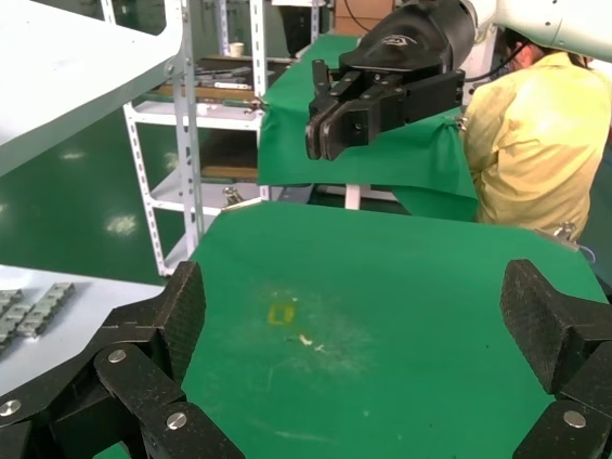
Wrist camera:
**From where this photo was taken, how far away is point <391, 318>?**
Its depth is about 60.2 centimeters.

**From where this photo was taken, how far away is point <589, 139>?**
Its depth is about 131.6 centimeters.

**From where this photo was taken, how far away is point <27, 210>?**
Its depth is about 250.2 centimeters.

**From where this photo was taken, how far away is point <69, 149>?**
Its depth is about 316.4 centimeters.

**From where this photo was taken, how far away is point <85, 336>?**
Its depth is about 69.2 centimeters.

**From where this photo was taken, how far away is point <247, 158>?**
Its depth is about 205.7 centimeters.

